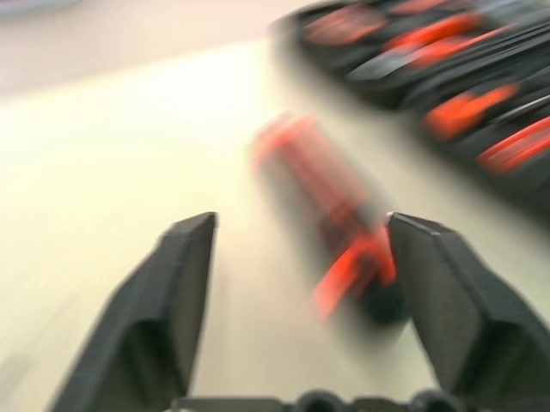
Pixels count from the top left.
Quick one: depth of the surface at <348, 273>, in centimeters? 13.9
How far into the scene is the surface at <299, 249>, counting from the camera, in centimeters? 15.2
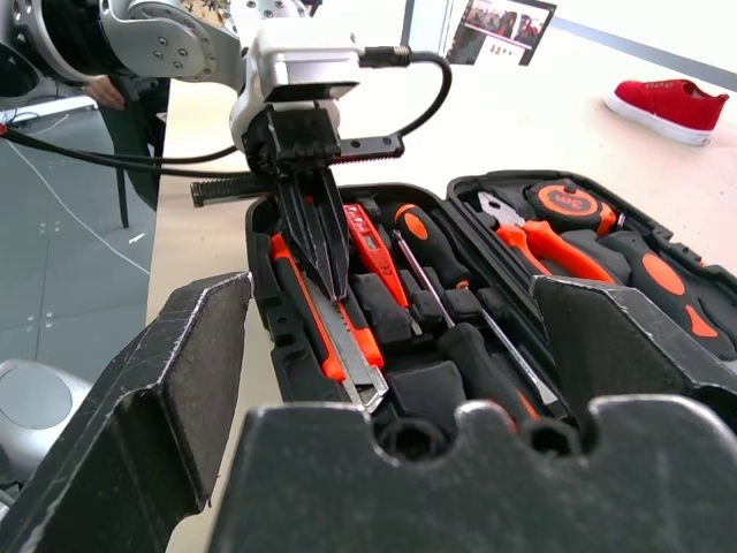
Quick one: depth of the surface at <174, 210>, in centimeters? 33.3
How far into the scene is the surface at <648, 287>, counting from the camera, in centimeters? 27.4
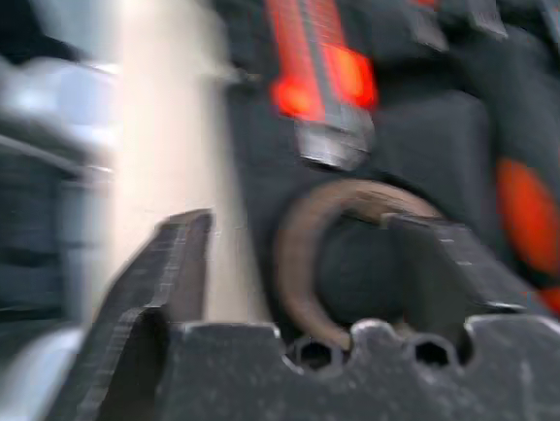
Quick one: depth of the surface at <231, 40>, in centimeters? 14.4
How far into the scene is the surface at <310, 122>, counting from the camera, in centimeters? 12.8
